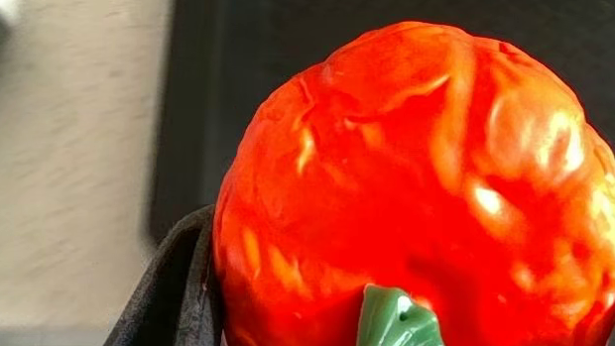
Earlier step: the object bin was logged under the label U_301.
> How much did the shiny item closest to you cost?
Can't tell from the photo.
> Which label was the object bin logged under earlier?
The object bin was logged under the label U_301.
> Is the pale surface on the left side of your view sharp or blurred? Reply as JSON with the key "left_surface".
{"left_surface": "blurred"}
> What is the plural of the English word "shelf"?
Shelves
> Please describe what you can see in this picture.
A shiny, wrinkled red object with a green piece at the bottom fills much of the view, with a dark surface behind it and a blurry beige surface to the left.
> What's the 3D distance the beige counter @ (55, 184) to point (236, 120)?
4.1 inches
